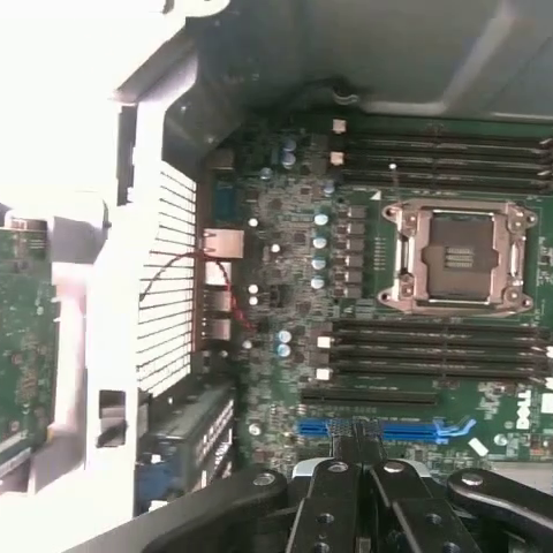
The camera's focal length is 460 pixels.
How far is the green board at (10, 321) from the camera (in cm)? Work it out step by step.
True size ≈ 14.3 cm
Edges: (10, 230), (10, 470)
Size in pixels = 470 − 230 = 240 px
Depth = focal length × true size / size in pixels = 460 × 14.3 / 240 = 27.4 cm
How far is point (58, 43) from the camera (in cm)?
31.5
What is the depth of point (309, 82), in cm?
26.0
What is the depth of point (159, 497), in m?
0.19
